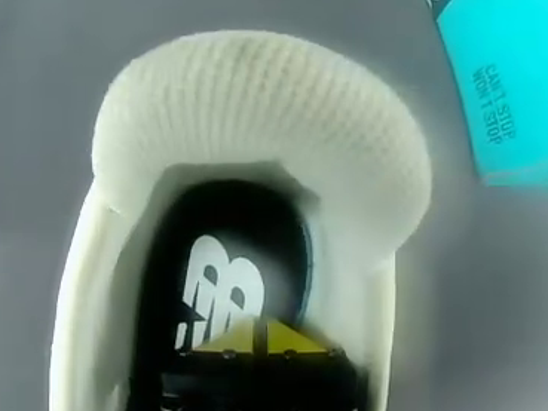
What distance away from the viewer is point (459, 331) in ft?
0.526

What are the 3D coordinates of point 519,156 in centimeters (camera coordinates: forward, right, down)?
(13.3, 13.6, -2.7)

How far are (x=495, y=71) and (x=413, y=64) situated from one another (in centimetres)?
5.4

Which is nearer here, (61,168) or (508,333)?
(61,168)

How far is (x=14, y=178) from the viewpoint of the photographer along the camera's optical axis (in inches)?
4.81

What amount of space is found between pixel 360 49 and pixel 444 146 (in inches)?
3.05

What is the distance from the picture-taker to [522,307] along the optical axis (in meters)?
0.174

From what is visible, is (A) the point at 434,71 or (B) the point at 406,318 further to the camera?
(A) the point at 434,71

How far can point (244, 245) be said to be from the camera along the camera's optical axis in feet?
0.409

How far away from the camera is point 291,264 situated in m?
0.125

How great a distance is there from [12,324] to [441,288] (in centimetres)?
24.1

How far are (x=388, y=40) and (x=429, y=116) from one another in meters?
0.055

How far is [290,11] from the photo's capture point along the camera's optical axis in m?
0.160

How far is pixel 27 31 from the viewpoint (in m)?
0.128

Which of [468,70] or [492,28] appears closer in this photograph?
[492,28]

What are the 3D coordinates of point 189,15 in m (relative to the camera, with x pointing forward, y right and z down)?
(0.148, -0.047, -0.107)

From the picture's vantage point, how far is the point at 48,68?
0.130 meters
